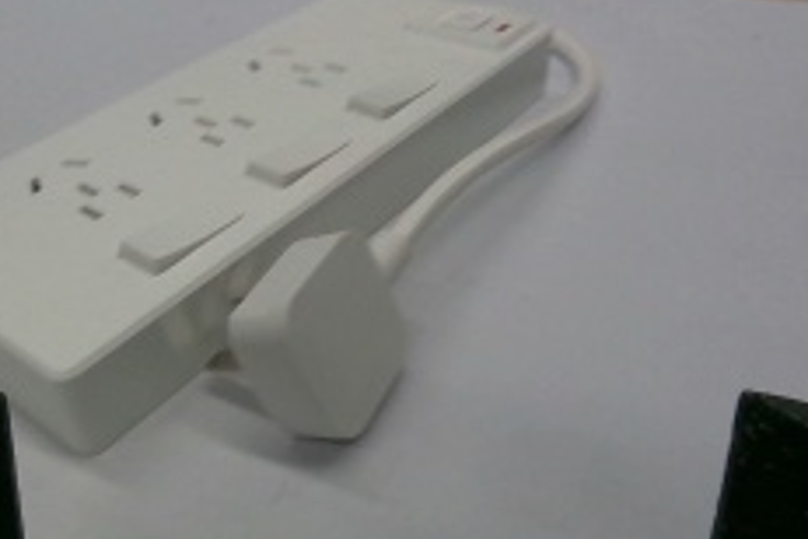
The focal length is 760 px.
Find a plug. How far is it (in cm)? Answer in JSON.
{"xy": [316, 323], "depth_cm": 15.0}
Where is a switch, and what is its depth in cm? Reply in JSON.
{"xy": [159, 243], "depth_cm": 17.7}
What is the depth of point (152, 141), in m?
0.215
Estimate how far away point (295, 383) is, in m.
0.150
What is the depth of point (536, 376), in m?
0.177
